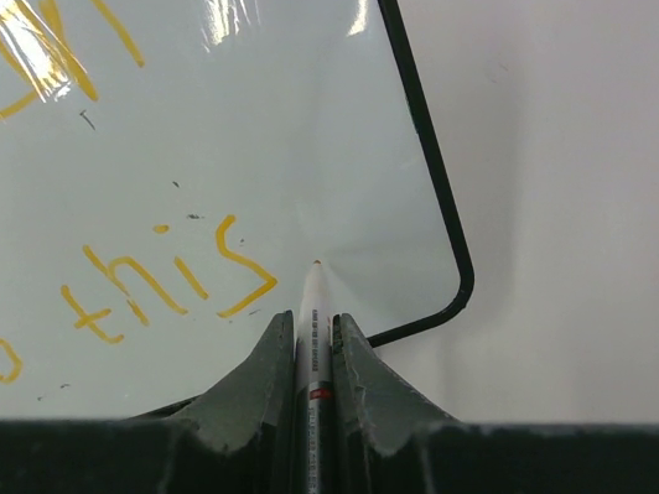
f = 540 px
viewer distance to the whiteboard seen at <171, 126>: 184 mm
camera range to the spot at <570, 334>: 243 mm
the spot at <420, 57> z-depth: 337 mm
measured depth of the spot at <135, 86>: 177 mm
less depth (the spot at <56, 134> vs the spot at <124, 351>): The spot at <56, 134>
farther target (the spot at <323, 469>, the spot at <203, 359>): The spot at <203, 359>
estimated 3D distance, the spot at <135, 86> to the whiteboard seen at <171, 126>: 17 mm
